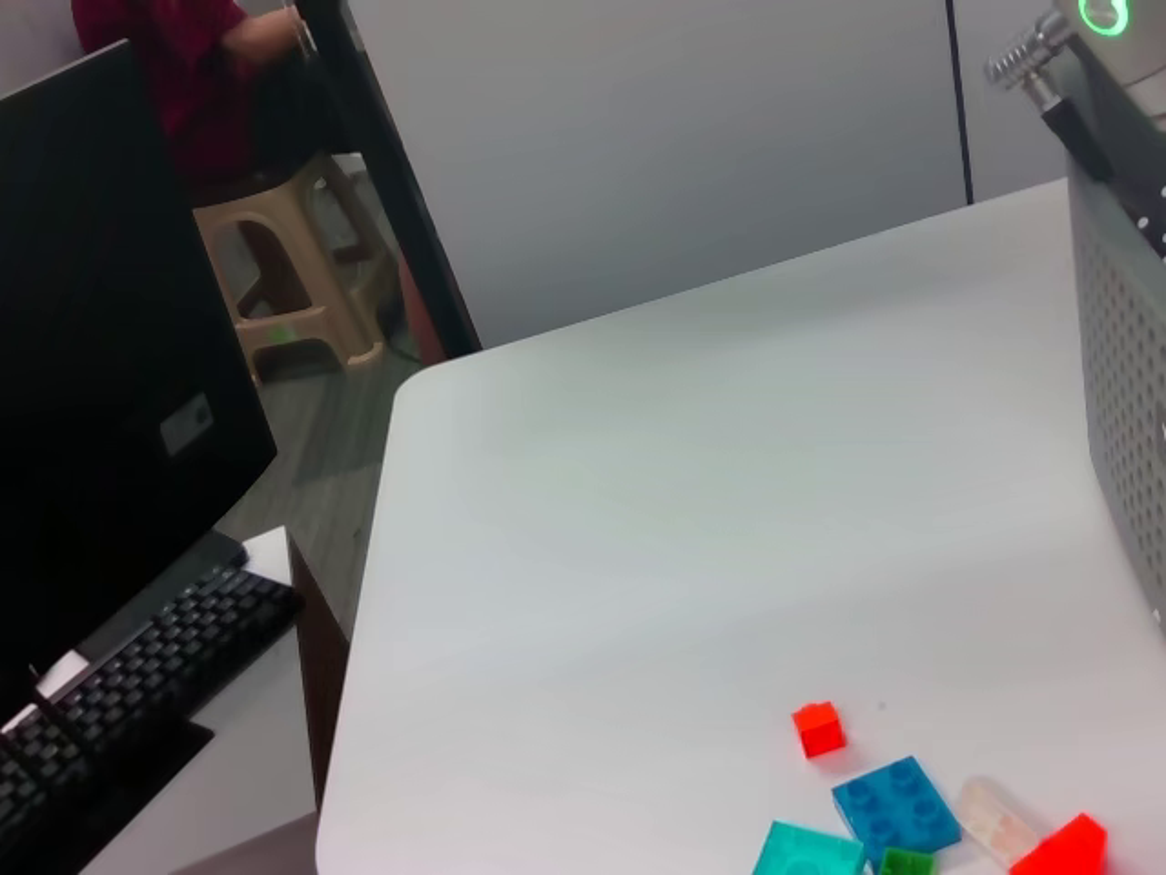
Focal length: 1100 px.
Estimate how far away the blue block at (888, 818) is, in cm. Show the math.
True span: about 3.1 cm
Edge pixels: (854, 833), (939, 797)
Span in pixels = sqrt((939 - 854)^2 + (833 - 797)^2) = 92 px
Distance = focal length * true span / span in pixels = 1100 * 3.1 / 92 = 37.1 cm
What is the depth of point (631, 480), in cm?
58.3
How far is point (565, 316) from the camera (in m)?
0.90
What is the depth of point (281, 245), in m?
2.55
